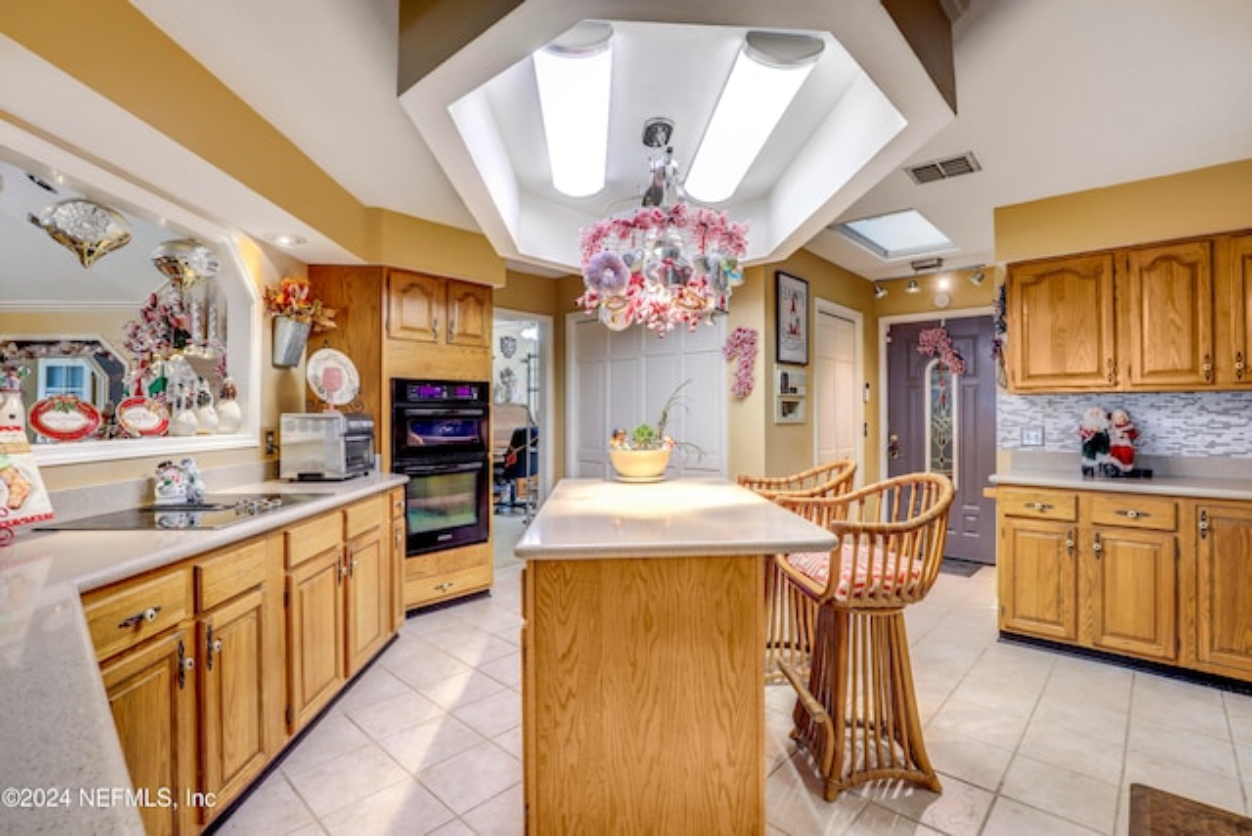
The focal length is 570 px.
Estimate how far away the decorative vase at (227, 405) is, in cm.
272.5
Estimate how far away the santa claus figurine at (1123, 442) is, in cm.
309.4
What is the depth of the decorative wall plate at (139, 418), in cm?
223.6
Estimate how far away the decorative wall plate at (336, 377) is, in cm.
312.5
